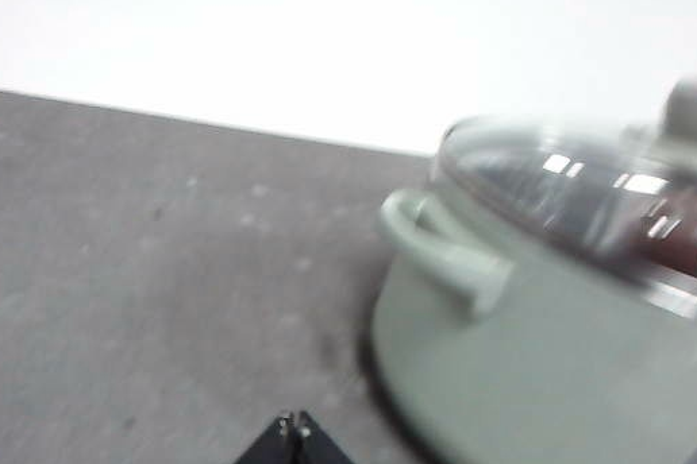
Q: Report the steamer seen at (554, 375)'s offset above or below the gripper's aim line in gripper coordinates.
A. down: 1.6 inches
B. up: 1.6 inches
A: A
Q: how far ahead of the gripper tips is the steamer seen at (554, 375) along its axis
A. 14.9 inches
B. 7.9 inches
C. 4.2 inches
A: C
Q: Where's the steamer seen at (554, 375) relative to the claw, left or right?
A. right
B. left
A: A
